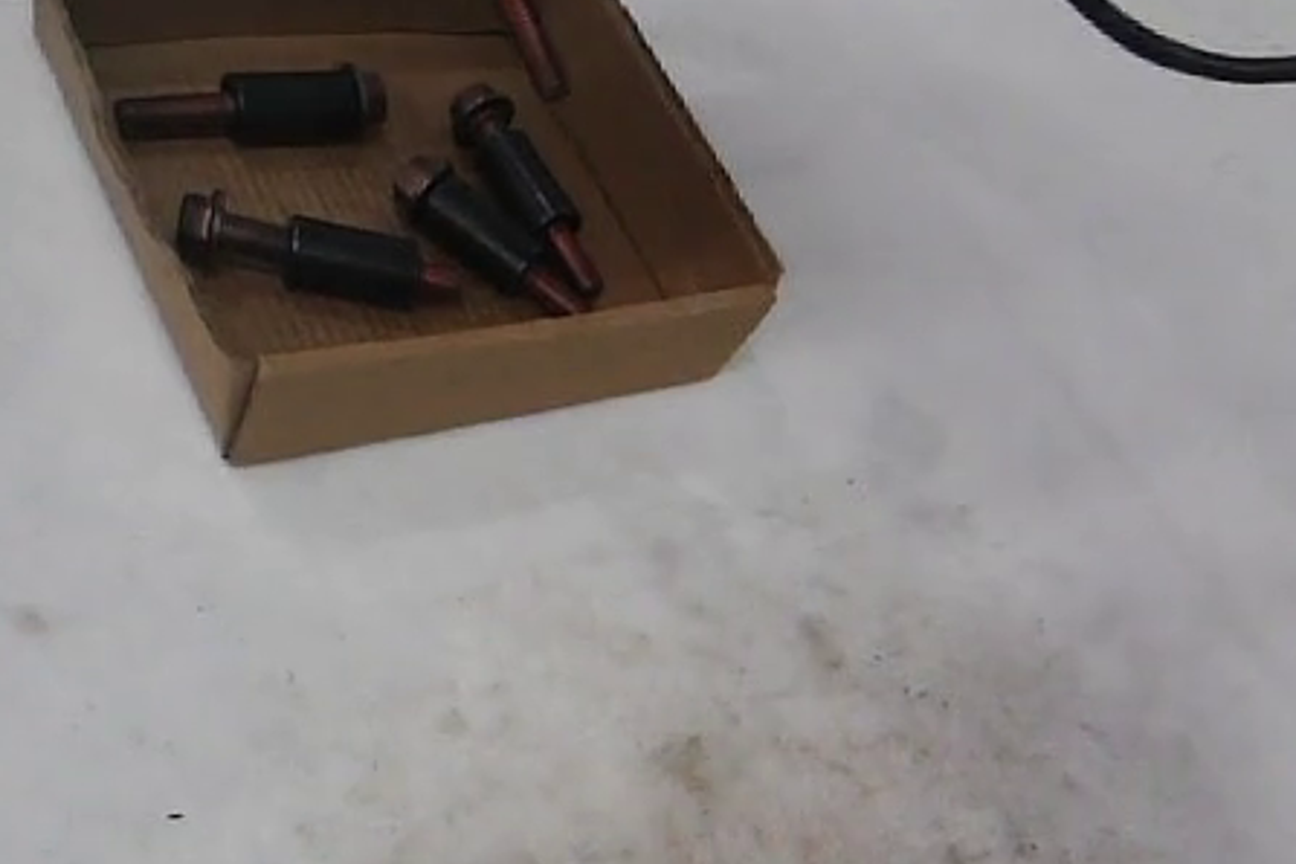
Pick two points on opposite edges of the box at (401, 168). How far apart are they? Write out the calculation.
Actual span ≈ 16.6 cm
Edges: (120, 220), (690, 115)
Span in pixels = √((690 - 120)² + (220 - 115)²) = 580 px
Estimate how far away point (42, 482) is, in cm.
32.6
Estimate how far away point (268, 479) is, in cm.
34.9
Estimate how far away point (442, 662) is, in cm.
34.1
